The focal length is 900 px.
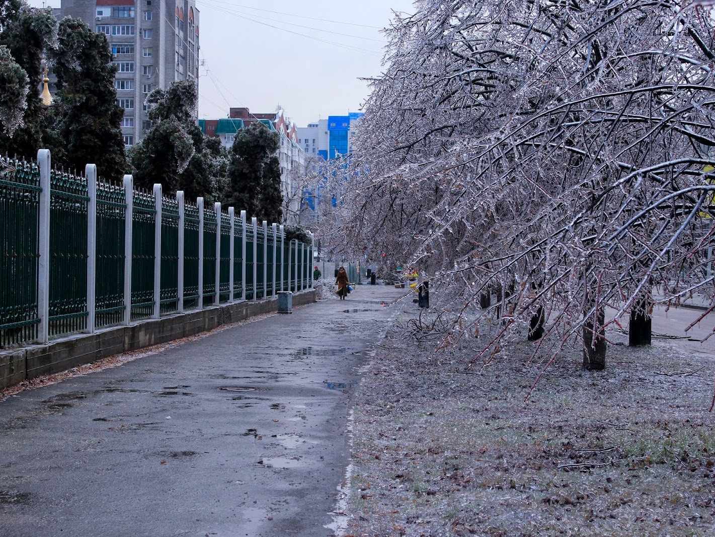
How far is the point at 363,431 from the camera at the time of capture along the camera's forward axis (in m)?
8.50

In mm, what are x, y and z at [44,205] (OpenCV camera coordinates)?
(-3815, -764, 11013)

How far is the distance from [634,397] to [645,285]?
5.87 meters

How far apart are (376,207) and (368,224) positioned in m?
0.80

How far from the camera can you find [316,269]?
2519 inches

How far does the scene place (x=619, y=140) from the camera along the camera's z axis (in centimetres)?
835

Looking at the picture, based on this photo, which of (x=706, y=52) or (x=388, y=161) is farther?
(x=388, y=161)

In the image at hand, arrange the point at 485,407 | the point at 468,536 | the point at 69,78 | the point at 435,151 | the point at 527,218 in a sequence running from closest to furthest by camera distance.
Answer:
1. the point at 468,536
2. the point at 527,218
3. the point at 485,407
4. the point at 435,151
5. the point at 69,78

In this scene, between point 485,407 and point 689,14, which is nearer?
point 689,14

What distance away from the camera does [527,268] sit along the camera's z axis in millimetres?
6716

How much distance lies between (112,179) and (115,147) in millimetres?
1101

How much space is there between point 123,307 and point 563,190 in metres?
8.01

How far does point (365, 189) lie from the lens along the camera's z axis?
14.0 metres

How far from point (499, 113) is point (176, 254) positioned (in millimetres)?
8450

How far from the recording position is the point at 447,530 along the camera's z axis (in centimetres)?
515

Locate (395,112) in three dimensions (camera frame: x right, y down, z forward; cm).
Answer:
(58, -235, 1361)

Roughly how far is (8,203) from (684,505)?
25.7 ft

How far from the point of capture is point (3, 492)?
5.66 m

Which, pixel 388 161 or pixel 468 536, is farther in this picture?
pixel 388 161

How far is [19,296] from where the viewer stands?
10.5 m

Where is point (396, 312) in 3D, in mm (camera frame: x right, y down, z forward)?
(1363, 1549, 31712)

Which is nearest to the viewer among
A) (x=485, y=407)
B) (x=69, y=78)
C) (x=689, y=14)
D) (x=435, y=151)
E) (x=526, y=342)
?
(x=689, y=14)

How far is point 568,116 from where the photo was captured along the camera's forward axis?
8451 millimetres
